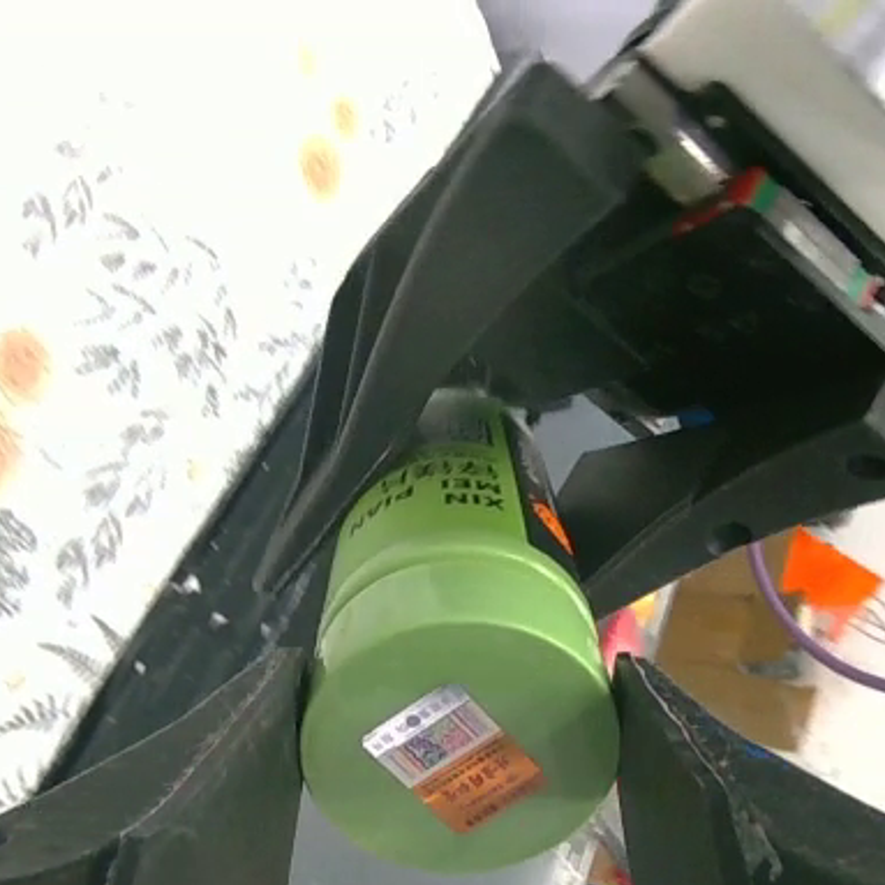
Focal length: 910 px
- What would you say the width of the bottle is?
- 4.4 centimeters
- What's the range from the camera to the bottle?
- 13.0 centimeters
